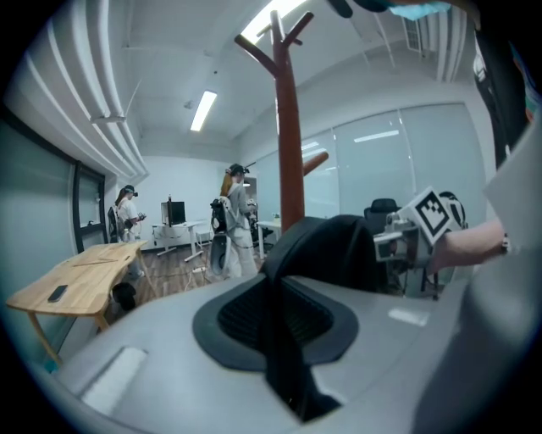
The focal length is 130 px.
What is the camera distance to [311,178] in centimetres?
242.5

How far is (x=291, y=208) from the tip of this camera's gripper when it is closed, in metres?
0.082

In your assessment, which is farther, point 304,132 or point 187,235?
point 187,235

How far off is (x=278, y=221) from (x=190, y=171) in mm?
3066

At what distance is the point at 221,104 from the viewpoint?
7.827ft

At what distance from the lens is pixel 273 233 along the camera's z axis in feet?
10.514

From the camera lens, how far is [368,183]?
167.9 cm

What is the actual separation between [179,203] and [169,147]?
6.269ft

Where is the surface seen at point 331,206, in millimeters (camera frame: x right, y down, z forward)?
(1066, -123, 2170)

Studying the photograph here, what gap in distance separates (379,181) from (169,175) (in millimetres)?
4767

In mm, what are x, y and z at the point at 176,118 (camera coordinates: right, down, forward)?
(-2492, -2480, 2397)

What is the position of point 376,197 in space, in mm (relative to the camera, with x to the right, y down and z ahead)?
(1581, -245, 1617)

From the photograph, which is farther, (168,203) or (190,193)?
(190,193)

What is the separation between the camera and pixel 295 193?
0.529 feet

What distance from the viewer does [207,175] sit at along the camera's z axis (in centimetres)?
369.5

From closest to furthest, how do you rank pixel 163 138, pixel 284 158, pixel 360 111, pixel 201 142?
pixel 284 158 < pixel 360 111 < pixel 163 138 < pixel 201 142

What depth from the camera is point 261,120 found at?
3.243 meters

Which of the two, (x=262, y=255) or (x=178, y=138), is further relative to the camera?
(x=178, y=138)

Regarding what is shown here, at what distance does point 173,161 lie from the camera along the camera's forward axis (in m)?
3.003

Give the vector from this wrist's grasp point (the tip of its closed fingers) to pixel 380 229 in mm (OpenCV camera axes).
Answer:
(1440, 162, 1289)

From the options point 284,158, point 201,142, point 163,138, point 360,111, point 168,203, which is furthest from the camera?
point 201,142

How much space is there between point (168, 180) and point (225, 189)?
9.327 ft

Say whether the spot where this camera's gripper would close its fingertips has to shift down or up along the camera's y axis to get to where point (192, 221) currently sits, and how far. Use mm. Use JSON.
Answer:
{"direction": "down", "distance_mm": 173}

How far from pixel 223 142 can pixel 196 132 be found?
3.296ft

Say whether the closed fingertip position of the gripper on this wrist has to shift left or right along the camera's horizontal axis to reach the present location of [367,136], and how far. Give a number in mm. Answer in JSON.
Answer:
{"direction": "right", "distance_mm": 1512}

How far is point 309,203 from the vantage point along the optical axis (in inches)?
98.39

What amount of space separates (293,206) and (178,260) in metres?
3.281
